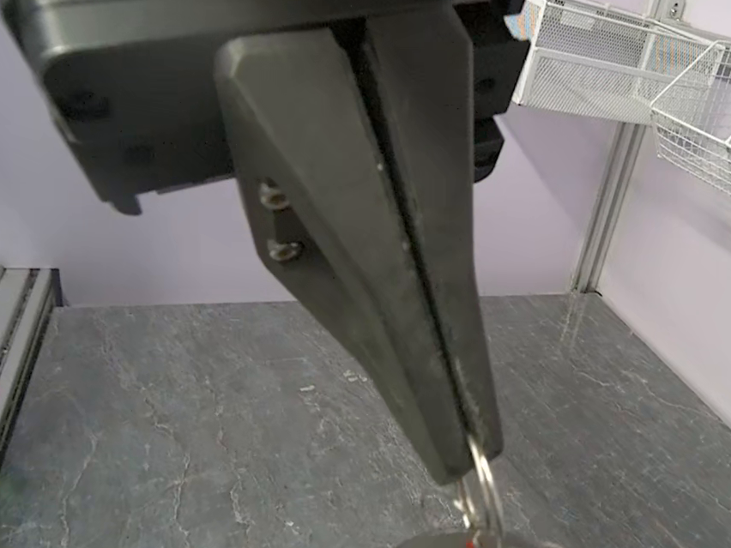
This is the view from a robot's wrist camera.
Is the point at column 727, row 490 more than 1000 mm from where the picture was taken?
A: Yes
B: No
B

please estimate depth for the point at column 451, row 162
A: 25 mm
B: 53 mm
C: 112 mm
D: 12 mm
C

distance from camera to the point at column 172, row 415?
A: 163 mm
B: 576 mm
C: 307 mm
B

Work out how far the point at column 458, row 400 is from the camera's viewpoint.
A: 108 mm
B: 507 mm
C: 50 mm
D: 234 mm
A

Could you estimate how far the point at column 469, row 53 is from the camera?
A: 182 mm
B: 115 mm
B

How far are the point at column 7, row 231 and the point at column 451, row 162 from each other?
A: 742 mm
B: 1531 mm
A

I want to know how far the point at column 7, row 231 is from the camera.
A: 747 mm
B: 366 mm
A

